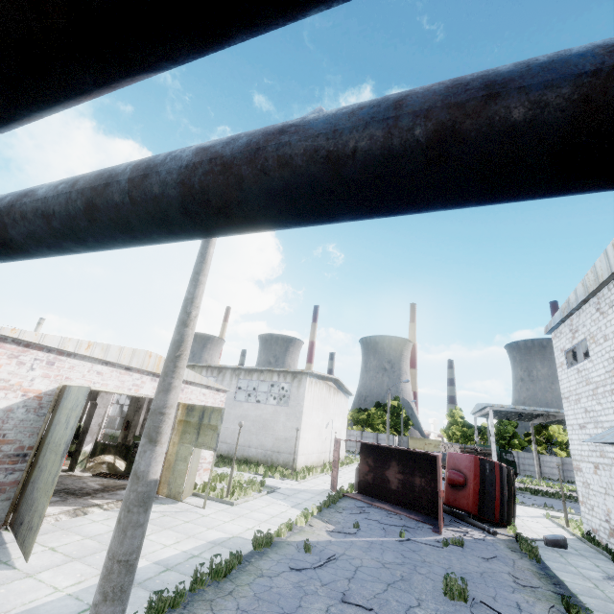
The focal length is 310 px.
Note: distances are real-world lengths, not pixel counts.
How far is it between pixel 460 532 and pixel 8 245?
18220mm

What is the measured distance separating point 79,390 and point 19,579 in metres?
4.05

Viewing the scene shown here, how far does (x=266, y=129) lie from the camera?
5.52ft

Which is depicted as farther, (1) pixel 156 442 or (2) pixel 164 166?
(1) pixel 156 442

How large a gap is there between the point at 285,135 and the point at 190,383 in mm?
15637

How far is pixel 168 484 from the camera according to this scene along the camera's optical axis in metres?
13.3

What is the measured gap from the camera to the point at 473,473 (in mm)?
16312

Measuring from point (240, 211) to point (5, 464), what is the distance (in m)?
11.6

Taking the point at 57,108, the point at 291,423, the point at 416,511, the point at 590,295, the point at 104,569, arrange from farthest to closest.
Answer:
the point at 291,423
the point at 416,511
the point at 590,295
the point at 104,569
the point at 57,108

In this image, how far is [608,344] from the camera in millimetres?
13523

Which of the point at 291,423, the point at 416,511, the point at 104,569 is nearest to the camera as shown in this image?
the point at 104,569

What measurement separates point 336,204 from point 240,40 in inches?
30.3

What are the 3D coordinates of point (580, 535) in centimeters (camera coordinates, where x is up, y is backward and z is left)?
(-1197, -1606, -1433)

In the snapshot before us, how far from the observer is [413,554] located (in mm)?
10633

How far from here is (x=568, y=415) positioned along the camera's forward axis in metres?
17.5

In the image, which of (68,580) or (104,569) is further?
(68,580)

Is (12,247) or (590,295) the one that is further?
(590,295)

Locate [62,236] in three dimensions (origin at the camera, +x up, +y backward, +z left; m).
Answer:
(0.53, -2.32, 1.85)

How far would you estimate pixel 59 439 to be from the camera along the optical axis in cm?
827

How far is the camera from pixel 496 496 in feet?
52.5

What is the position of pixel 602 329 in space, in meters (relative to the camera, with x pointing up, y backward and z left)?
(-1.03, -14.02, -13.47)

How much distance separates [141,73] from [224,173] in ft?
1.85

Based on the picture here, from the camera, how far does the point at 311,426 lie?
27.8m
